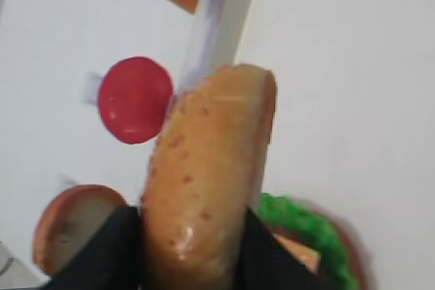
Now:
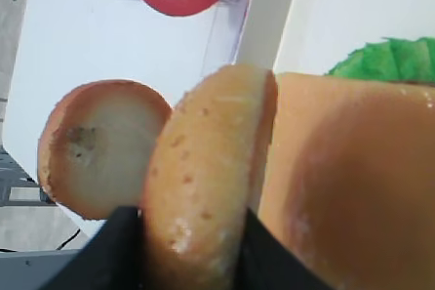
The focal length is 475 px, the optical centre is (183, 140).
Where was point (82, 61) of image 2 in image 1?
[44, 141]
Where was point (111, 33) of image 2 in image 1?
[72, 125]
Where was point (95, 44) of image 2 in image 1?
[56, 130]
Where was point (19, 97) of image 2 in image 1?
out of view
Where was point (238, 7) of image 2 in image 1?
hidden
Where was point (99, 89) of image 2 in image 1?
[79, 194]
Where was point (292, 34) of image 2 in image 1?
hidden
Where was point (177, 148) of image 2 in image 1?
moved
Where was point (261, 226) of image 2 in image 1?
on the gripper
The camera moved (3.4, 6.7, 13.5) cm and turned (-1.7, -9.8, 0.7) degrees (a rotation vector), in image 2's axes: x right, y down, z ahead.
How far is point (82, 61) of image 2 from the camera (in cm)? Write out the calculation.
Same point in image 1: (44, 141)
Lens distortion: small
With the camera's turn undone = (44, 141) rotated by (1.7, 9.8, -0.7) degrees = (129, 128)
Shift in y = 128 - 61 = 67 px
Pixels from centre = 128 - 140 = -12 px
Depth = (focal length · move down - pixels from centre · move ahead) / shift = (475 · 6.7 - (-12) · 13.5) / 67 = (3182.5 - (-162)) / 67 = 3344.5 / 67 = 49.9 cm
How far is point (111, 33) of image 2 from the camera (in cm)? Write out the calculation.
Same point in image 1: (72, 125)
Lens distortion: small
With the camera's turn undone = (72, 125) rotated by (1.7, 9.8, -0.7) degrees = (155, 112)
Shift in y = 112 - 33 = 79 px
Pixels from centre = 112 - 140 = -28 px
Depth = (focal length · move down - pixels from centre · move ahead) / shift = (475 · 6.7 - (-28) · 13.5) / 79 = (3182.5 - (-378)) / 79 = 3560.5 / 79 = 45.1 cm
